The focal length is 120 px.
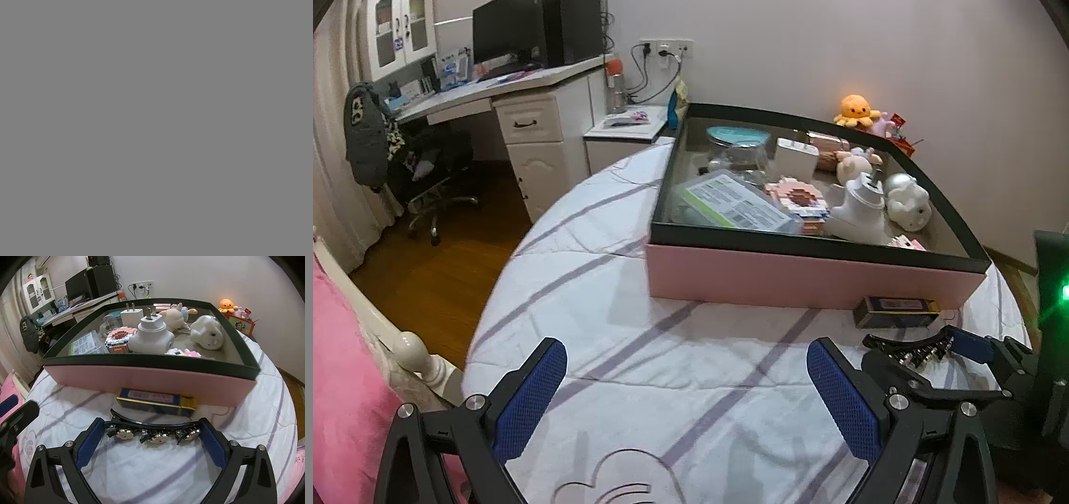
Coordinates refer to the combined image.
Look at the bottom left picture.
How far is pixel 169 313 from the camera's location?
0.174 metres

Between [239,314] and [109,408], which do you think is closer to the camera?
[109,408]

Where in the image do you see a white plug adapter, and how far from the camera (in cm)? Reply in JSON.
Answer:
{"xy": [152, 335], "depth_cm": 13.7}

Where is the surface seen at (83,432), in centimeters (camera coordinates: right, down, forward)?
(-5.4, 3.8, 7.9)

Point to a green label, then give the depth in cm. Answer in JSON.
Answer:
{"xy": [85, 344], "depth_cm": 15.8}

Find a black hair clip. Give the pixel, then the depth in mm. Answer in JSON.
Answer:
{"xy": [152, 428], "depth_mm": 98}

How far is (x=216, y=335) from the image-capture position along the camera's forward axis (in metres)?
0.142

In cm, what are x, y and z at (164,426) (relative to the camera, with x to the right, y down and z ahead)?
(1.2, 3.4, 9.7)

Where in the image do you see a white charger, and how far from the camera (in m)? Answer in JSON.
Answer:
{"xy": [131, 315], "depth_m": 0.179}

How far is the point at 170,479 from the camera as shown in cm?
7.7

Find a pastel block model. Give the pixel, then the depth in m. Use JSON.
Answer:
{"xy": [119, 339], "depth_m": 0.165}

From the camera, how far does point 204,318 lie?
0.142m

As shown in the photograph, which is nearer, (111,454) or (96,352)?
(111,454)

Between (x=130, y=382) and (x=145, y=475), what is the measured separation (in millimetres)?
89

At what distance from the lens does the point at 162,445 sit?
0.098 meters

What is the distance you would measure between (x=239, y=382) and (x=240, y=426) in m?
0.052

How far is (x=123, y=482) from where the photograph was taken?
0.078m

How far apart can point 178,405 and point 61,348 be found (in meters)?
0.213

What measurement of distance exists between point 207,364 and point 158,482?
0.342ft

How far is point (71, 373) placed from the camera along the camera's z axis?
0.409 feet

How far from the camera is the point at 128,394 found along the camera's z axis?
0.118m

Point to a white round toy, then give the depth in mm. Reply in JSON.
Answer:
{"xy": [206, 332], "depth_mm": 144}
